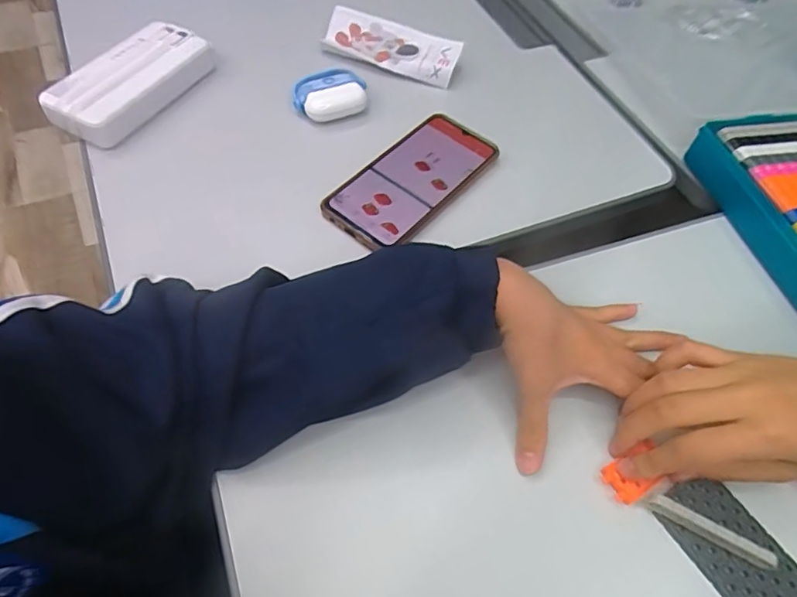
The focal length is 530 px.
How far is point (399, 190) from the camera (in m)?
0.456
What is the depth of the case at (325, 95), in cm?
49.8
